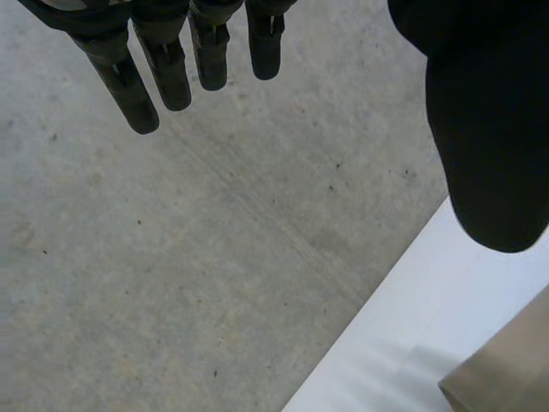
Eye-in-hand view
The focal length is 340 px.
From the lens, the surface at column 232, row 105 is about 53cm away.
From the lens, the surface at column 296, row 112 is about 55cm away.
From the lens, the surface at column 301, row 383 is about 46cm away.
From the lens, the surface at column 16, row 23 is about 50cm away.
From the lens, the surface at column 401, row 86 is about 59cm away.
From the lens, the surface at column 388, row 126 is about 57cm away.
